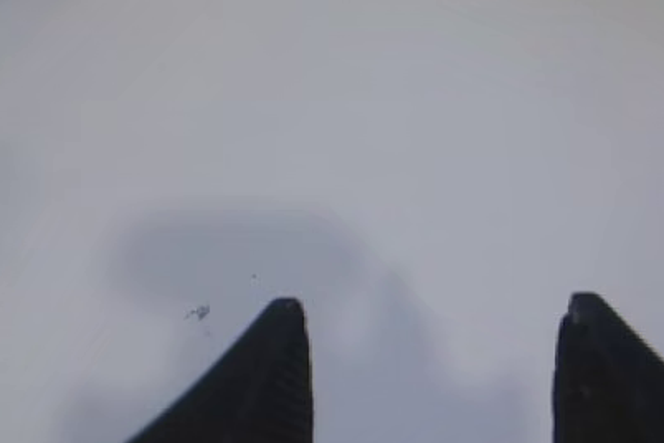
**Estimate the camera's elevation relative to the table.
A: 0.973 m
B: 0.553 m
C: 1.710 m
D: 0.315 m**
D: 0.315 m

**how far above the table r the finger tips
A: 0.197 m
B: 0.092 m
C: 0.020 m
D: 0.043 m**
A: 0.197 m

